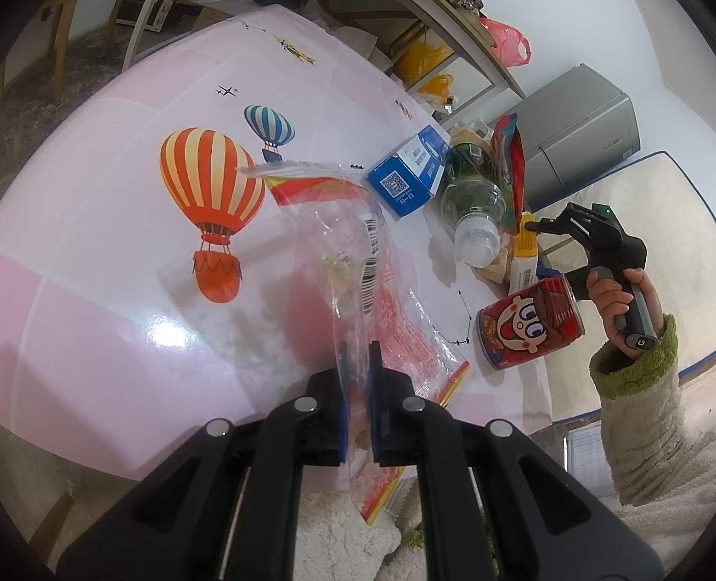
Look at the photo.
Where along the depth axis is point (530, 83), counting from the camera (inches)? 57.9
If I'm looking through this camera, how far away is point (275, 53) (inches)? 8.7
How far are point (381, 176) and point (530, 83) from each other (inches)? 95.4
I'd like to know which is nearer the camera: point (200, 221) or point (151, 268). point (151, 268)
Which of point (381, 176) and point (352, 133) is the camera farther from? point (352, 133)
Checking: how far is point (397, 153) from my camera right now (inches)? 7.8
